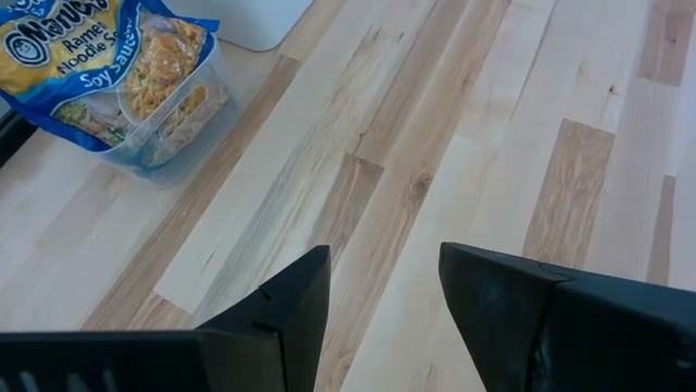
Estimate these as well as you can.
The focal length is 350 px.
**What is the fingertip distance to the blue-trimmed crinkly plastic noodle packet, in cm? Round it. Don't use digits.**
Twenty-four centimetres.

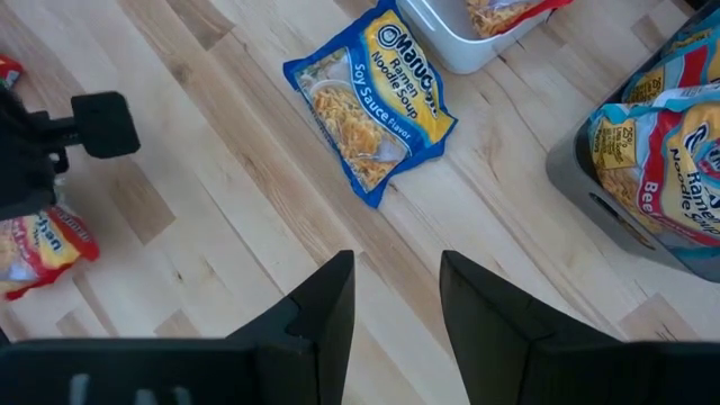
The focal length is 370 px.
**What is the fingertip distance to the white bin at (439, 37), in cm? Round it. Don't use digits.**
Twenty-four centimetres.

